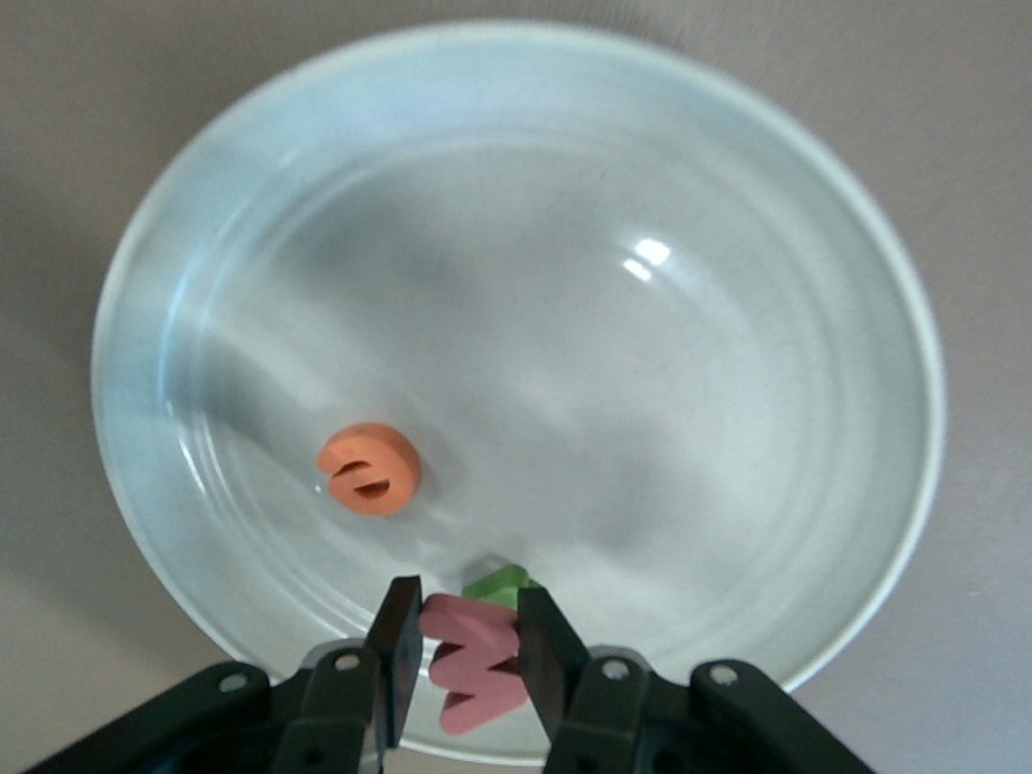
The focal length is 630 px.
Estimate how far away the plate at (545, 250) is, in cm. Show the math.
Physical size ~ 18.5 cm
Opposite edges: (96, 343), (939, 362)
Apparent size = sqrt((939 - 96)**2 + (362 - 343)**2) = 843 px
Distance from the camera = focal length * physical size / apparent size = 630 * 18.5 / 843 = 13.8 cm
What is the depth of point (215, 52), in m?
0.138
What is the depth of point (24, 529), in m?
0.199
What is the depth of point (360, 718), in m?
0.100
